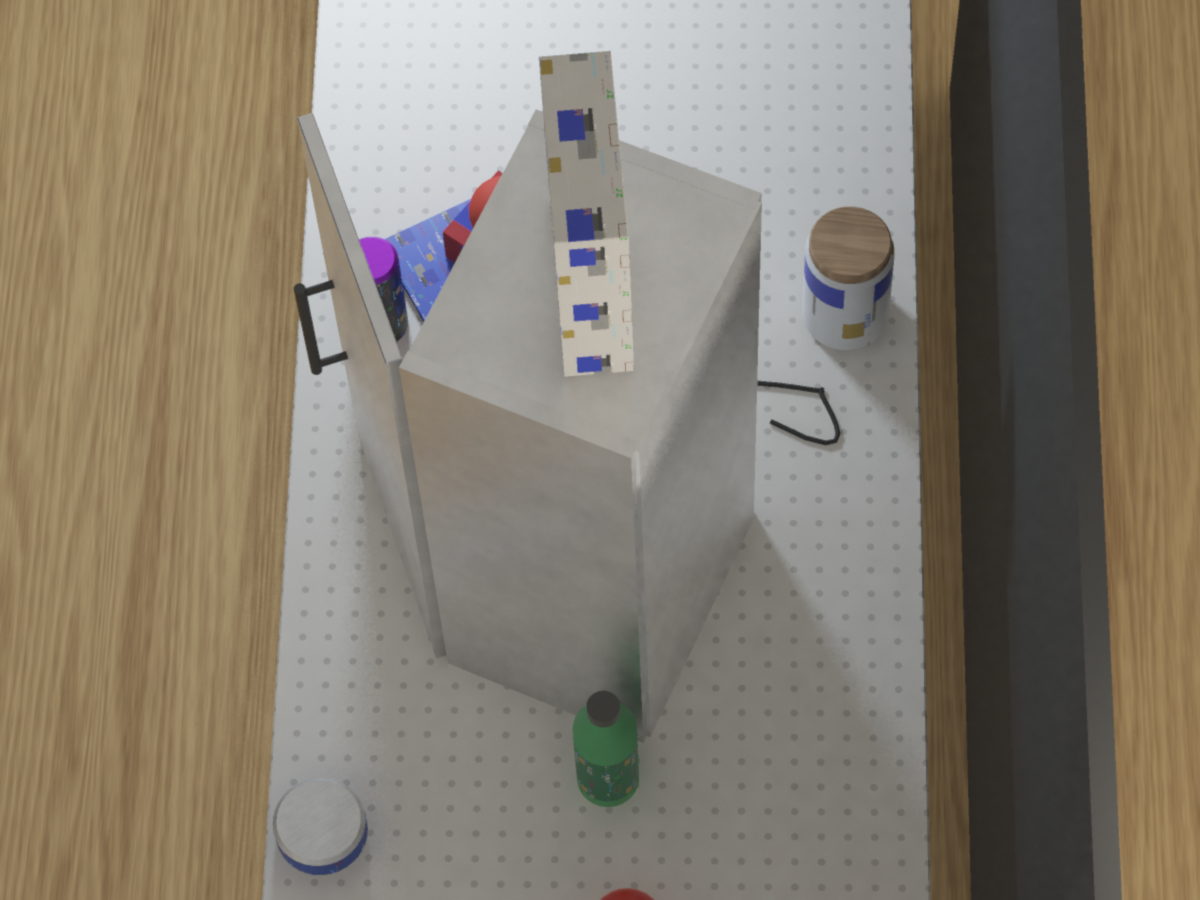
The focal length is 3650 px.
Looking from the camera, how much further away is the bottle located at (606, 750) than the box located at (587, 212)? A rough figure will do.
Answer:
roughly 2 ft
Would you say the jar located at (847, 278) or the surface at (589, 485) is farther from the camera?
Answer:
the jar located at (847, 278)
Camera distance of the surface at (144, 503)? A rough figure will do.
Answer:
roughly 14 ft
